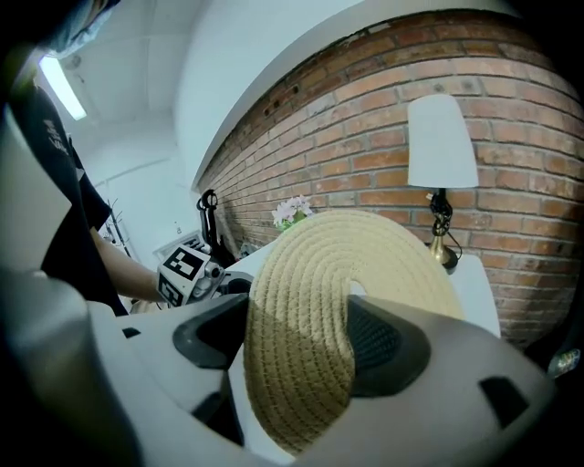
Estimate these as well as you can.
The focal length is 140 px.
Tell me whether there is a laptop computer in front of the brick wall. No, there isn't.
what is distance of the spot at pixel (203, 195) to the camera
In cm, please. 107.7
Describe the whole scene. A wide-angle view shows a gripper holding a cream-coloured woven object above a white surface. Behind it are a brick wall, a lamp with a white shade and some pale flowers. On the left, a person in dark clothing stands near another device with black-and-white markers.
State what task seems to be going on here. A gripper seems to be holding and moving a round woven object above a white table.
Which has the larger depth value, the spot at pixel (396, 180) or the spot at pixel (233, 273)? spot at pixel (396, 180)
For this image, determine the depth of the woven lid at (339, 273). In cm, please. 10.4
